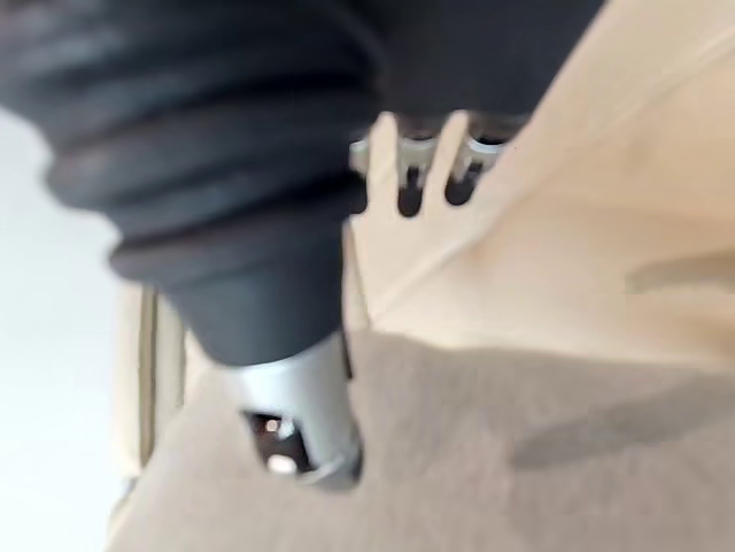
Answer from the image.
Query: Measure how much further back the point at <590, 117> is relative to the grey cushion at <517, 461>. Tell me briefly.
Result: Something like 0.182 m.
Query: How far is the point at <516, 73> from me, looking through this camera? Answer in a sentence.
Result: I'd estimate 0.078 m.
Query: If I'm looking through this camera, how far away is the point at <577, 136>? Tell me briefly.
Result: About 0.289 m from the camera.
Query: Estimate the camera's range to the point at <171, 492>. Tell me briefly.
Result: 0.114 m or so.
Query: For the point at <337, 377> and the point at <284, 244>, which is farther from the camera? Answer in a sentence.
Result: That's the point at <337, 377>.
